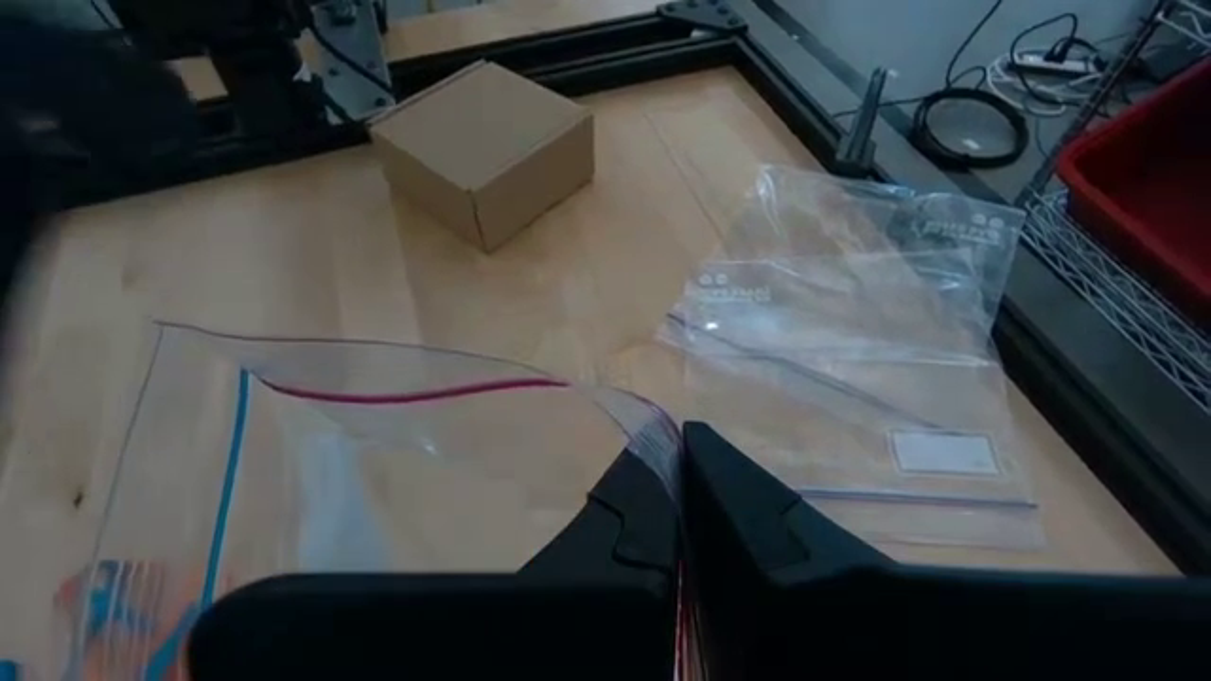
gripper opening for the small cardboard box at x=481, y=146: 11.8 cm
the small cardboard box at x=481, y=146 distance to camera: 38.0 cm
